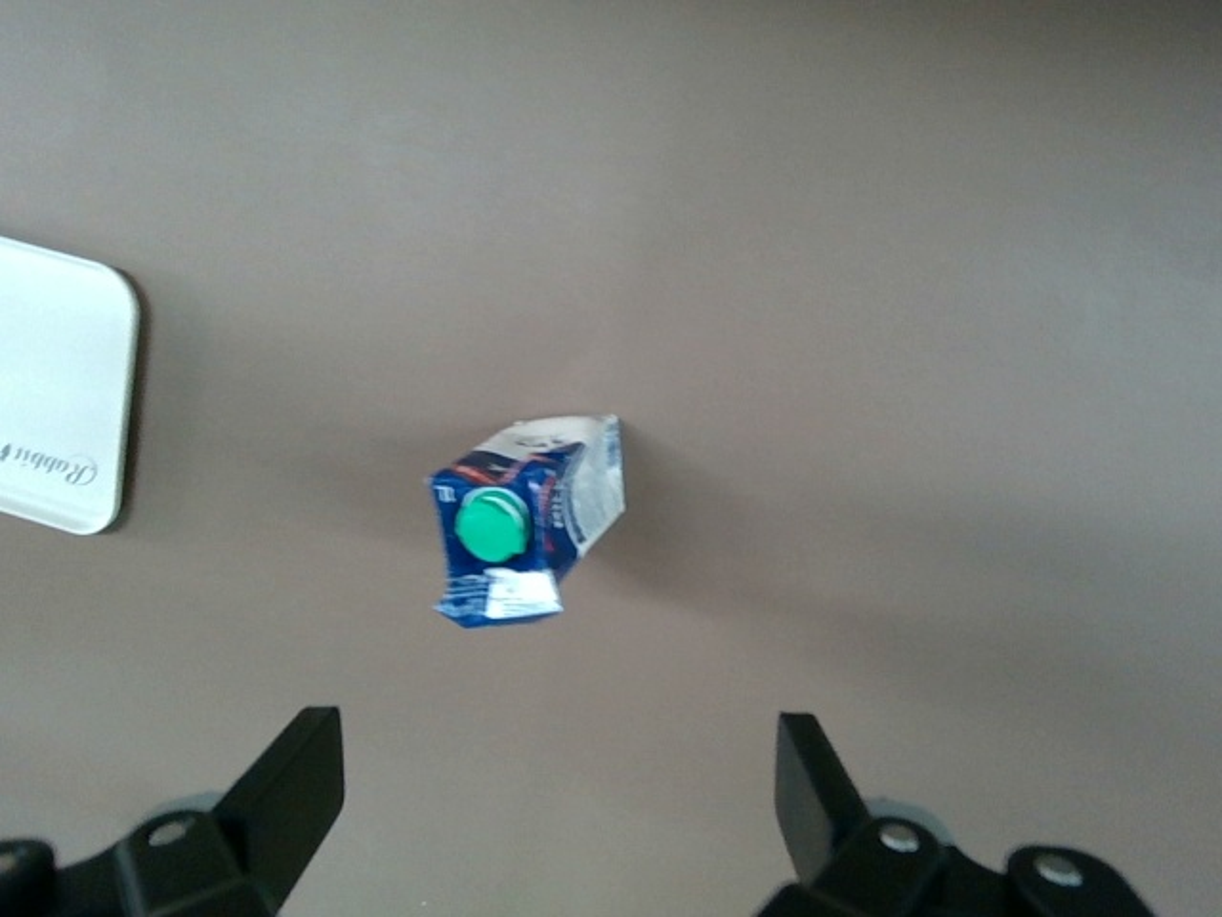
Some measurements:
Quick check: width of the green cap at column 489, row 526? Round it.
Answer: Around 3 centimetres across.
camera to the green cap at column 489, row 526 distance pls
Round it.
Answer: I'd estimate 34 centimetres.
